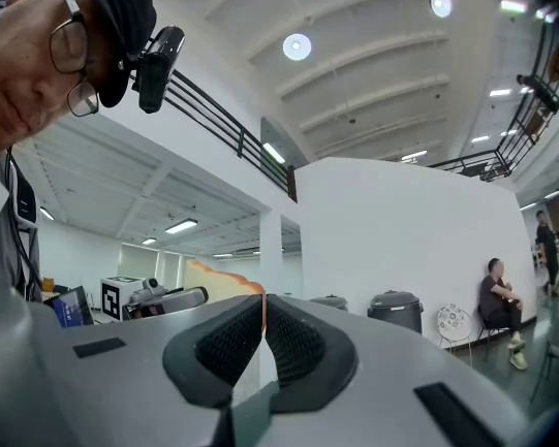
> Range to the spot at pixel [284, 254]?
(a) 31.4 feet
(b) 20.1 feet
b
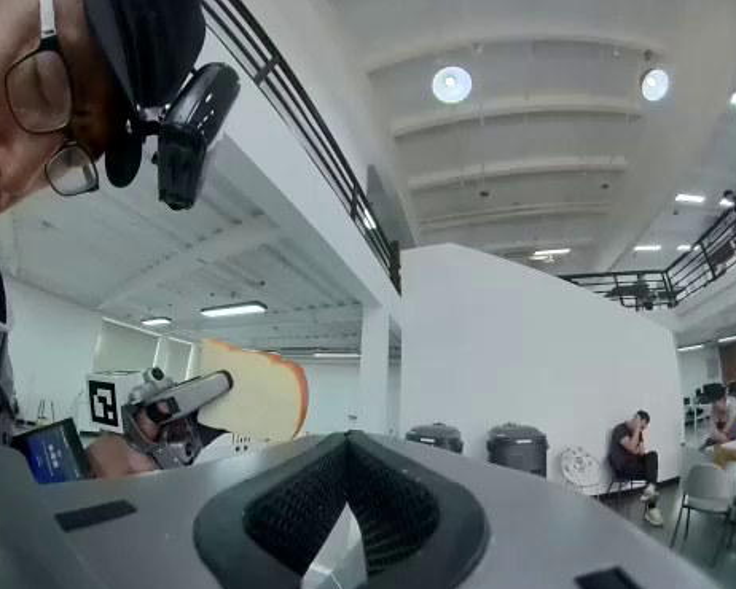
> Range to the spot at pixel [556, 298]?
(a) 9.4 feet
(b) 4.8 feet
a
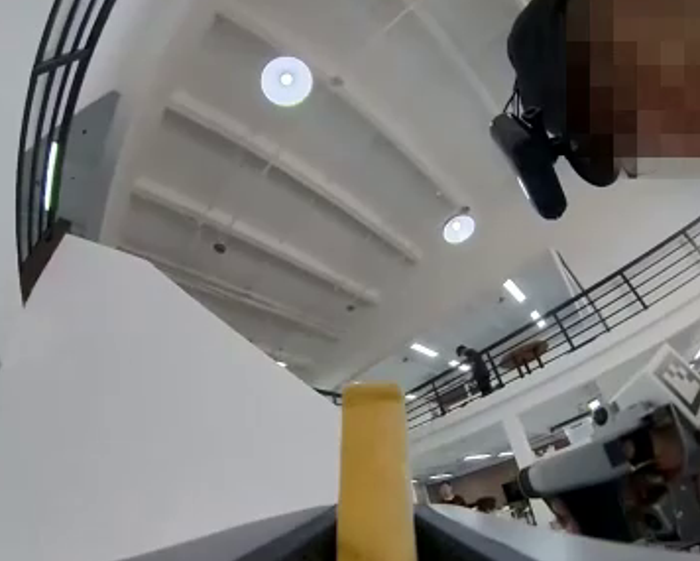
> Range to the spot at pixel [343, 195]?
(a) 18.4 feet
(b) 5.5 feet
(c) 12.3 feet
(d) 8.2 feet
a
